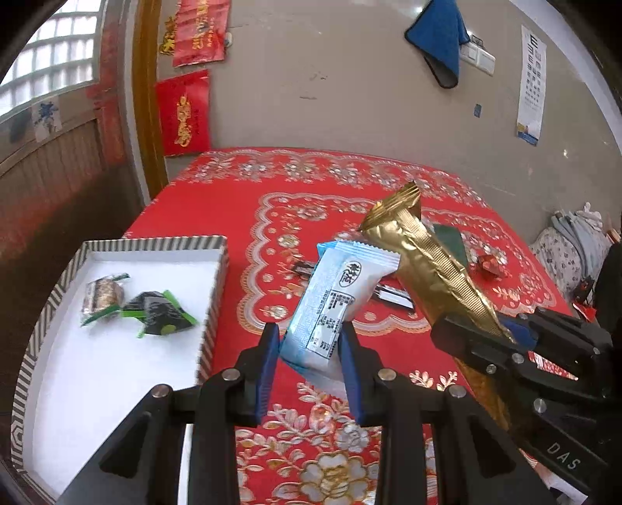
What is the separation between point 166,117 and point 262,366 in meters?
0.775

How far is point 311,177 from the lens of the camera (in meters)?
0.472

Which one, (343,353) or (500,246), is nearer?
(343,353)

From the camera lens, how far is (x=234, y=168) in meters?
0.492

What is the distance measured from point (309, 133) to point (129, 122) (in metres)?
0.529

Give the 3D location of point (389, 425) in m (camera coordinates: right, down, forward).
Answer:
(0.024, 0.046, 0.055)

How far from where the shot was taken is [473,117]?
1.745ft

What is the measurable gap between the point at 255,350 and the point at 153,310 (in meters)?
0.135

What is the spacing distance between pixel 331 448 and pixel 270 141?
70.7cm

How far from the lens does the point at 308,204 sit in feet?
1.274

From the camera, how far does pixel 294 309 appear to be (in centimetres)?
23.4

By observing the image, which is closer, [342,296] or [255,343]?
[342,296]

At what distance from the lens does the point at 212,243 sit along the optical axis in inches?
9.81

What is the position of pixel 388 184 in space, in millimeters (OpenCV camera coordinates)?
(184, -189, 499)

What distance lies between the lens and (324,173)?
50.1 centimetres

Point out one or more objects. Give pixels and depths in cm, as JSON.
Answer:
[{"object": "blue-and-white packet", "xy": [333, 307], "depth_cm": 11.3}, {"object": "striped box", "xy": [218, 280], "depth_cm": 21.4}, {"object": "red tablecloth", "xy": [249, 218], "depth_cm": 34.6}]

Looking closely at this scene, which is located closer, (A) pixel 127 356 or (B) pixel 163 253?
(A) pixel 127 356

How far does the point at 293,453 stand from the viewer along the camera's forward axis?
5.39 inches
